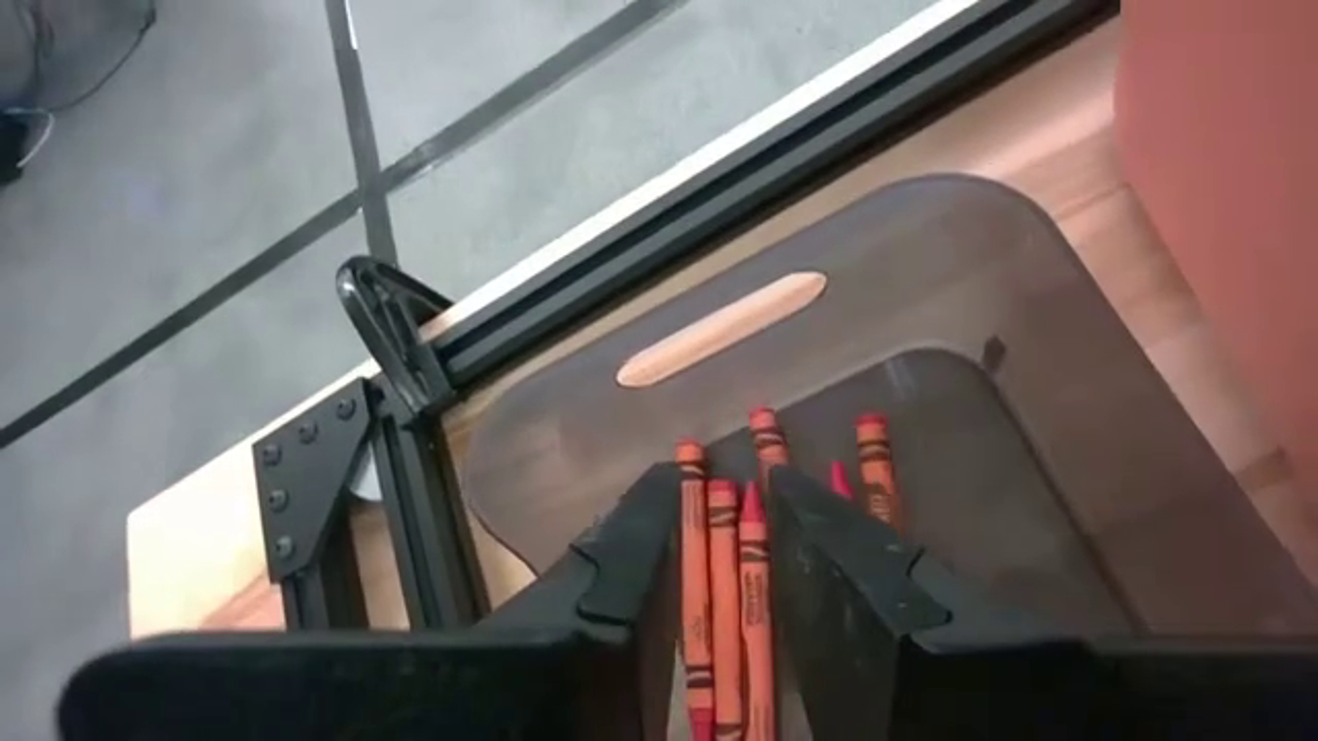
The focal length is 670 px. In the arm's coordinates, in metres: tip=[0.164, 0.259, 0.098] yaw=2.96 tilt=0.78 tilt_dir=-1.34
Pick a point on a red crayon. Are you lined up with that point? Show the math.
Red crayon: pixel (750, 597)
Spot straight below the gripper: (828, 549)
Offset right in the image ~ -0.021 m
Offset up in the image ~ -0.013 m
Image right, in the arm's axes = (cos(yaw), sin(yaw)) = (cos(2.96), sin(2.96)) = (-0.984, 0.181)
Image up, in the arm's axes = (-sin(yaw), cos(yaw)) = (-0.181, -0.984)
Move = offset right * image right + offset up * image up = -0.021 * (-0.984, 0.181) + (-0.013) * (-0.181, -0.984) = (0.023, 0.009) m
Goal = tip + move = (0.164, 0.259) + (0.023, 0.009) = (0.187, 0.268) m
Distance to move = sqrt(0.023**2 + 0.009**2) = 0.025 m
Lined up (within 0.02 m)? 0.025 >= 0.02, so no
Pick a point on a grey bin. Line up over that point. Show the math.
Grey bin: pixel (1030, 412)
Spot straight below the gripper: (828, 549)
Offset right in the image ~ 0.061 m
Offset up in the image ~ 0.036 m
Image right, in the arm's axes = (cos(yaw), sin(yaw)) = (cos(2.96), sin(2.96)) = (-0.984, 0.181)
Image up, in the arm's axes = (-sin(yaw), cos(yaw)) = (-0.181, -0.984)
Move = offset right * image right + offset up * image up = 0.061 * (-0.984, 0.181) + 0.036 * (-0.181, -0.984) = (-0.067, -0.024) m
Goal = tip + move = (0.164, 0.259) + (-0.067, -0.024) = (0.097, 0.235) m
Distance to move = sqrt((-0.067)**2 + (-0.024)**2) = 0.071 m
Lined up before moving (within 0.02 m)? 0.071 >= 0.02, so no
